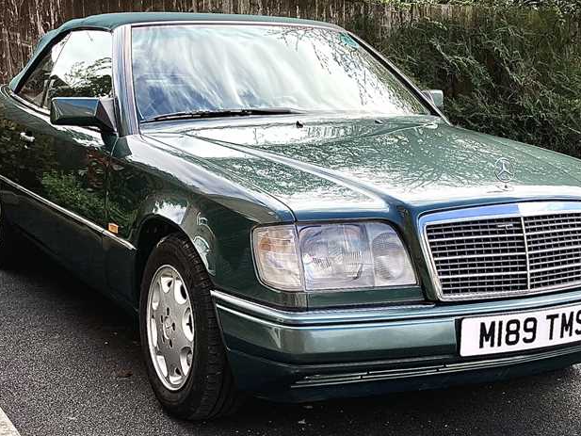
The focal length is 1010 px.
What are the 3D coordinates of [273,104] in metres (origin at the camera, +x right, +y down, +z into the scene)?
(-0.08, -0.54, 4.85)

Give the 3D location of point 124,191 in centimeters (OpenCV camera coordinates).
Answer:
(-71, -11, 437)

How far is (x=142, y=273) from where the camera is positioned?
4253 millimetres

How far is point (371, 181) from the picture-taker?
368 centimetres

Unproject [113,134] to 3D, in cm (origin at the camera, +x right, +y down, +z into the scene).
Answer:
(-81, -38, 463)

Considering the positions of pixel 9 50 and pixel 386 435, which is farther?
pixel 9 50

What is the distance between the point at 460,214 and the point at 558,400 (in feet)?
4.32

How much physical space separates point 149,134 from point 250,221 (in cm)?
121

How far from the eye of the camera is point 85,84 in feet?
17.2

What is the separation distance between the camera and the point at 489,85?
449 inches

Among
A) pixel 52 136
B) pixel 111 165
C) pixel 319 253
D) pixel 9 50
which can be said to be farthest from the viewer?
pixel 9 50

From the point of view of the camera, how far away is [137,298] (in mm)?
4342

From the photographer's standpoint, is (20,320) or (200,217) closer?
(200,217)

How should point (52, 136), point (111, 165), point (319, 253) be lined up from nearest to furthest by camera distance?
point (319, 253), point (111, 165), point (52, 136)

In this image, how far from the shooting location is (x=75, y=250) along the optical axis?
4991 mm

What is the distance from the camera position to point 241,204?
3.54 m

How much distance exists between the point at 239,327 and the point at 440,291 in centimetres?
69

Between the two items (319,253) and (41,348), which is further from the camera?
(41,348)

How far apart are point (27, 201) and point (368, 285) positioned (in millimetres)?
2877

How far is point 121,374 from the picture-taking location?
462cm

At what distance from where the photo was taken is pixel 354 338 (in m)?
3.32

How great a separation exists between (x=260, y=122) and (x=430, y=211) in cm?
139

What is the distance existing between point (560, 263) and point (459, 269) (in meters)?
0.44
